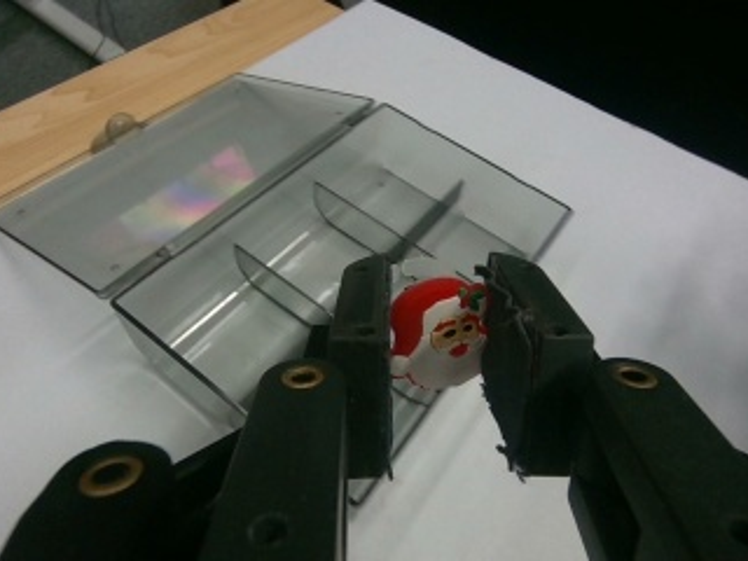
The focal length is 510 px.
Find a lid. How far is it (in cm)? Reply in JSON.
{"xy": [111, 216], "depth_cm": 27.0}
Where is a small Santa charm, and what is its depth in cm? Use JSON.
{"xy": [440, 307], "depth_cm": 8.5}
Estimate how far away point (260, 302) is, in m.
0.248
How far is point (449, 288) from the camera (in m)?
0.086
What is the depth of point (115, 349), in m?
0.230
